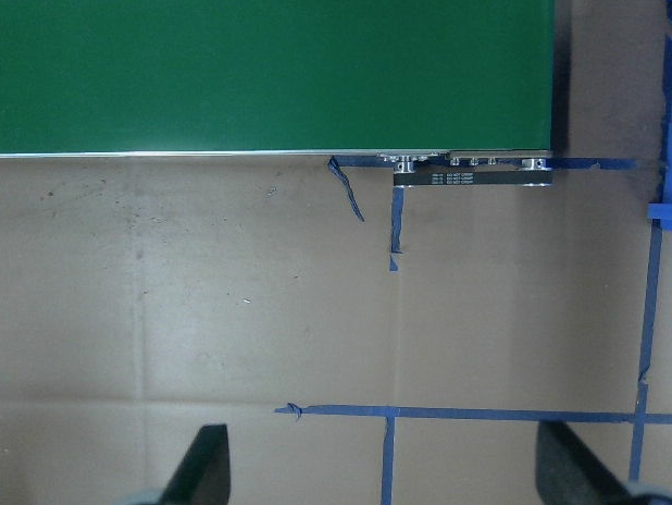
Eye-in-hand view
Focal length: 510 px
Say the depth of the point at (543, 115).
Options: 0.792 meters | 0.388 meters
0.388 meters
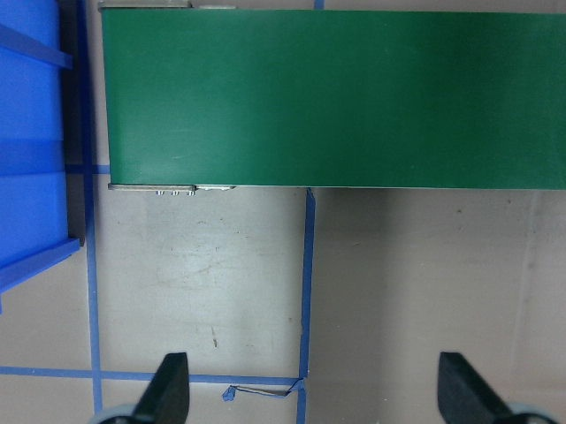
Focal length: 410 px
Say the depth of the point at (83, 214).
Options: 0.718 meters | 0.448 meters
0.448 meters
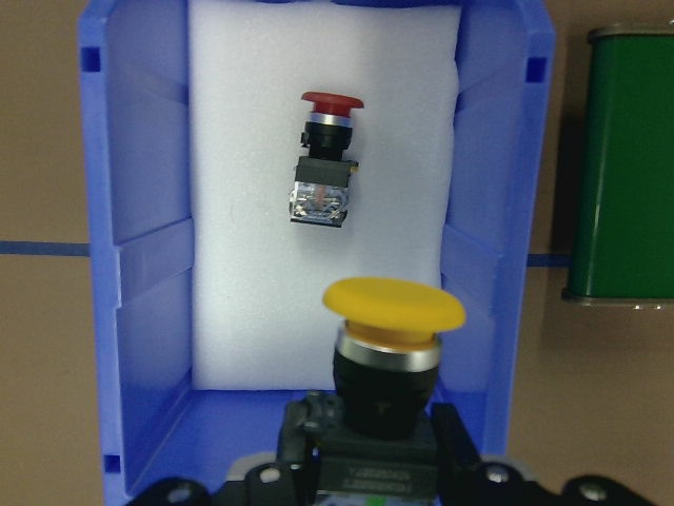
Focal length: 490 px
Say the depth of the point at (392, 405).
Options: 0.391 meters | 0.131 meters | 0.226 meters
0.131 meters
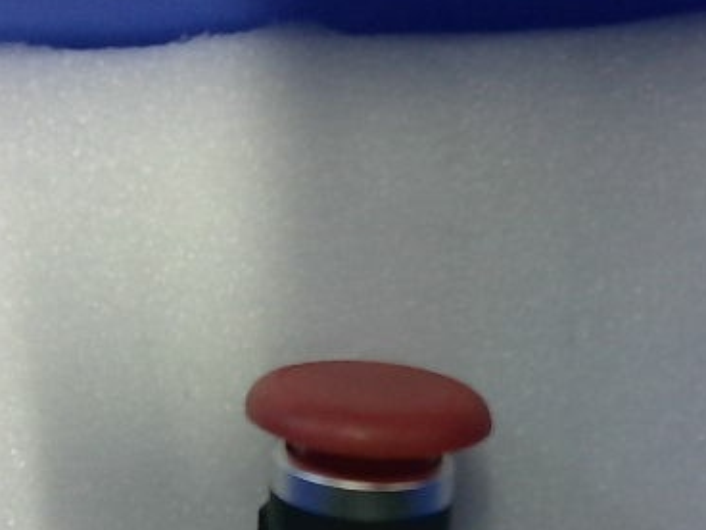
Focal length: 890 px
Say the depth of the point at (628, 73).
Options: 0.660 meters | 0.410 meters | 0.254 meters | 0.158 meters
0.158 meters
